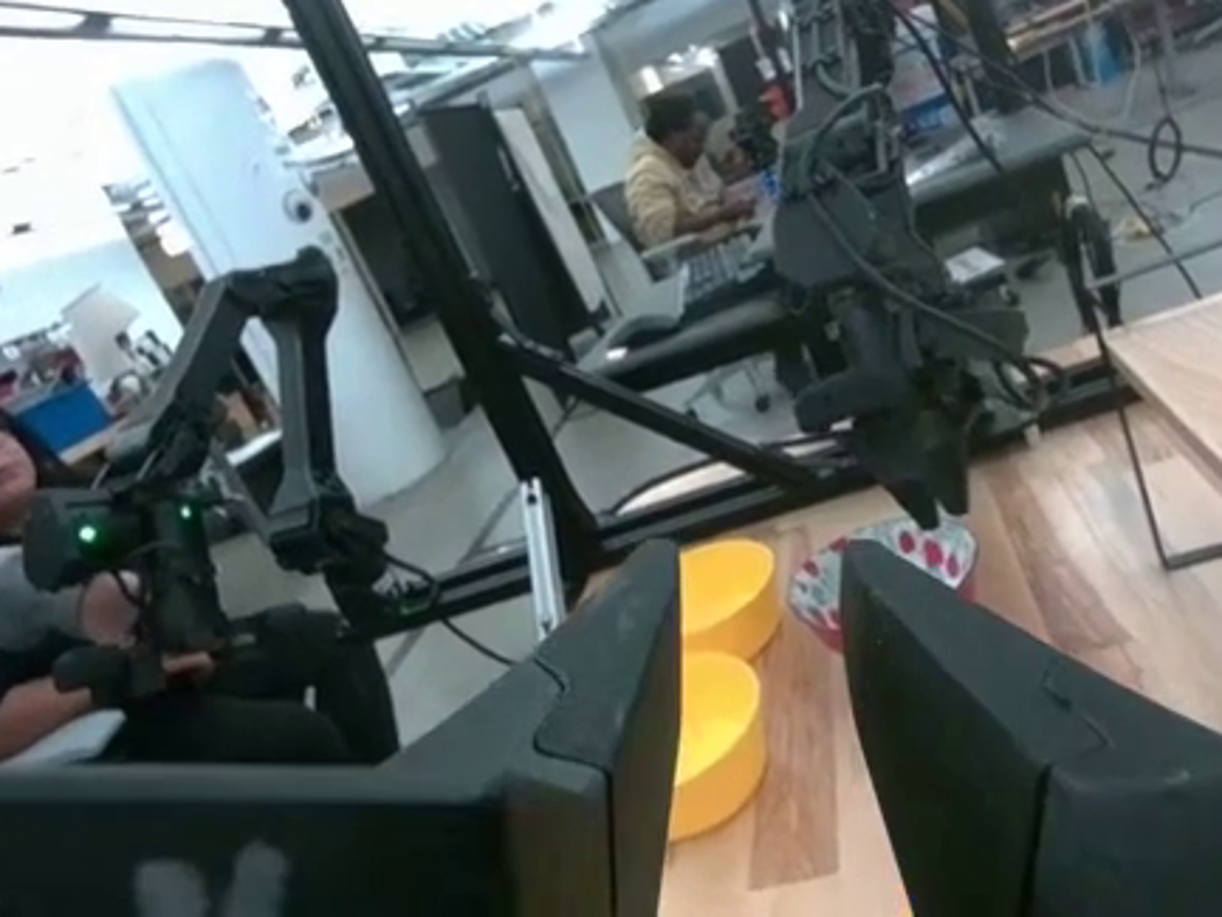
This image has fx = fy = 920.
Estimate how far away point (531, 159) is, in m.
4.683
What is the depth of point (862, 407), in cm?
53.2
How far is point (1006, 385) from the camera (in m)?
0.804
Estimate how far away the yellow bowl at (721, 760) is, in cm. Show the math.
True size ≈ 9.8 cm
Edges: (715, 826), (730, 654)
Size in pixels = √((730 - 715)² + (826 - 654)²) = 173 px
Distance = focal length × true size / size in pixels = 920 × 9.8 / 173 = 52.1 cm
